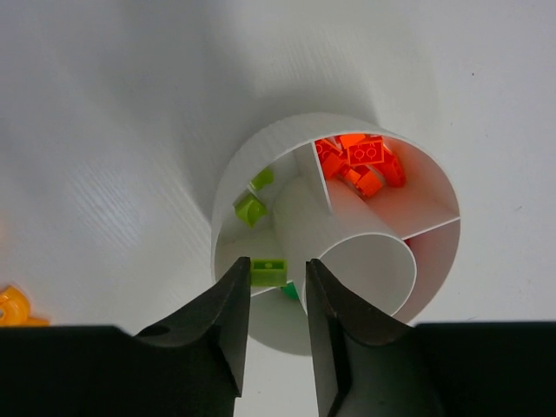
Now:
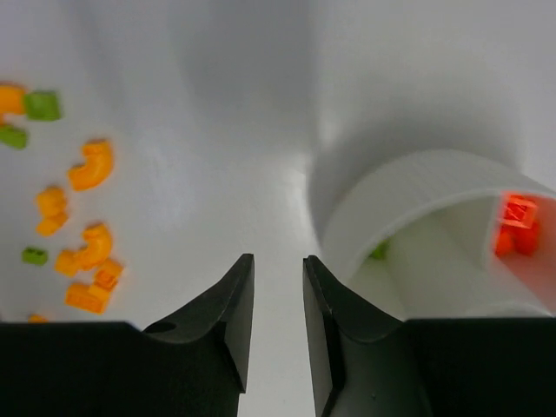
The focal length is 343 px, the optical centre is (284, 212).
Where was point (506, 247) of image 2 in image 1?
[377, 184]
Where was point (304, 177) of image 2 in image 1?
[185, 176]
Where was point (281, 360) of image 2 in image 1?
hidden
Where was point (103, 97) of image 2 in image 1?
out of view
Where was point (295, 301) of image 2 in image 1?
hidden
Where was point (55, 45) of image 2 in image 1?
out of view
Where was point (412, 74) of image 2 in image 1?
[244, 54]
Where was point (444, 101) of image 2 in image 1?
[283, 69]
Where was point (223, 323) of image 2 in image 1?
on the gripper
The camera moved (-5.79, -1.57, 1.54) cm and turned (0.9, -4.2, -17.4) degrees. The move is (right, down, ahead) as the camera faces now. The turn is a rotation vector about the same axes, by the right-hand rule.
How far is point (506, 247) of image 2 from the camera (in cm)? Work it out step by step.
Match in image 1: (377, 184)
Lens distortion: small
Without the rotation = (377, 184) rotated by (-0.9, 4.2, 17.4) degrees = (408, 222)
Parallax in x = 408 − 506 = -98 px
Pixels from centre = 408 − 284 = 124 px
Depth = (focal length × move right − pixels from centre × move ahead) ÷ parallax = (343 × (-5.79) − 124 × 1.54) ÷ (-98) = (-1985.97 − 190.96) ÷ (-98) = -2176.93 ÷ (-98) = 22.2 cm
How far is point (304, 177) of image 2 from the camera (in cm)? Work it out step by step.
Match in image 1: (185, 176)
Lens distortion: small
Without the rotation = (185, 176) rotated by (-0.9, 4.2, 17.4) degrees = (226, 158)
Parallax in x = 226 − 304 = -78 px
Pixels from centre = 226 − 284 = -58 px
Depth = (focal length × move right − pixels from centre × move ahead) ÷ parallax = (343 × (-5.79) − (-58) × 1.54) ÷ (-78) = (-1985.97 − (-89.32)) ÷ (-78) = -1896.65 ÷ (-78) = 24.3 cm
